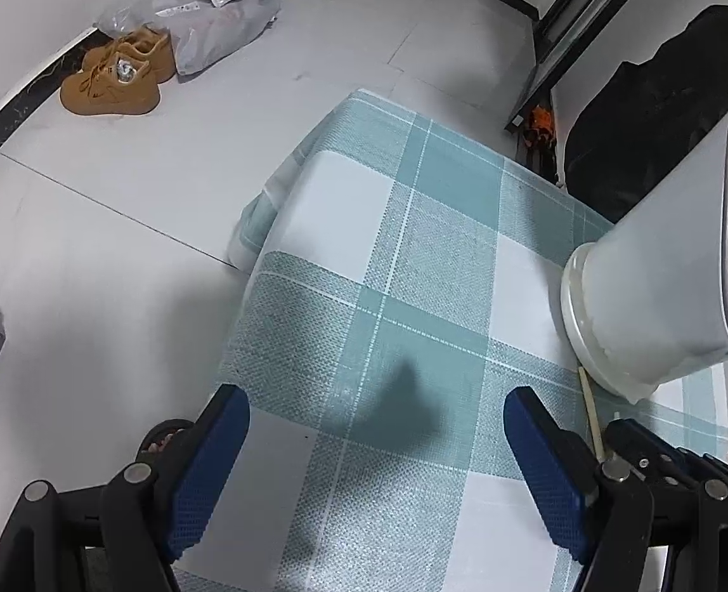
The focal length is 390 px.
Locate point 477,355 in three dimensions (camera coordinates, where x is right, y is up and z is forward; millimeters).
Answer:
(58, -31, 194)

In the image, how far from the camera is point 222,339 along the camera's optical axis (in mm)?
568

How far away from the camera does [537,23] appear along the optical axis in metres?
1.62

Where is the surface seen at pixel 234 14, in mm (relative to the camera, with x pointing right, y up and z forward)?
(-321, 683, 733)

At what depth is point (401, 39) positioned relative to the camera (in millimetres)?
1088

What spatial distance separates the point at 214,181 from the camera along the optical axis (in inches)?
26.26

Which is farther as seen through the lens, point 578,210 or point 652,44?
point 652,44

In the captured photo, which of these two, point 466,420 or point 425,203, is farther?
point 425,203

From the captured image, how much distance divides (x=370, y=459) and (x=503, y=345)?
96mm

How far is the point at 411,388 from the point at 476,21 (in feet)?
5.97

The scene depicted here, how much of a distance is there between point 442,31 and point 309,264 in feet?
4.79

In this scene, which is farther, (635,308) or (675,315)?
(635,308)

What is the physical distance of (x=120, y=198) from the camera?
0.59 metres

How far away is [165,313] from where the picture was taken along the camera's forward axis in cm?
55.3

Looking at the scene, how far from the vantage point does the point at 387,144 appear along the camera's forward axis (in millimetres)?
234

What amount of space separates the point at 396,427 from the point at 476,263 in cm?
10.7

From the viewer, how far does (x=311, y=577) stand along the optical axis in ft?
0.42
